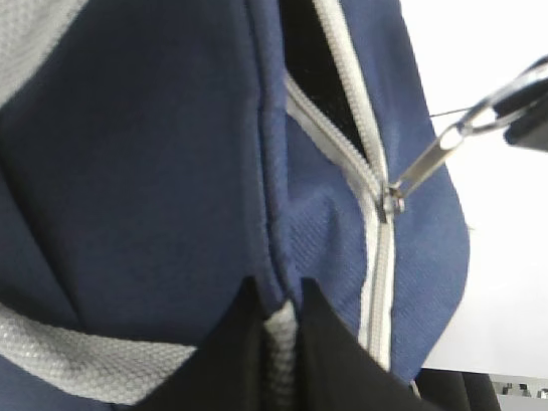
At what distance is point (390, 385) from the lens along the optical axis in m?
0.075

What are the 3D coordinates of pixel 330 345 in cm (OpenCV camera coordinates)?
(1.0, 2.4, 8.7)

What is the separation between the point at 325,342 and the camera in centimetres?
8.8

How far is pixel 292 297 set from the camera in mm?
104

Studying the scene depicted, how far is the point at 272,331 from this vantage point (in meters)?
0.099

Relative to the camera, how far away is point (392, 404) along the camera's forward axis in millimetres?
69

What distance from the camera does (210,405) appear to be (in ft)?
0.219

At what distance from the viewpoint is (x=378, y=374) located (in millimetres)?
78

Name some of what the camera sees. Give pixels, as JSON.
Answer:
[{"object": "slider", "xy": [388, 201]}]

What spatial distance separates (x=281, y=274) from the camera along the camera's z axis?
0.107 meters

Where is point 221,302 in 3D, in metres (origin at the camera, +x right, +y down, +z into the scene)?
(-0.014, 0.025, 0.130)
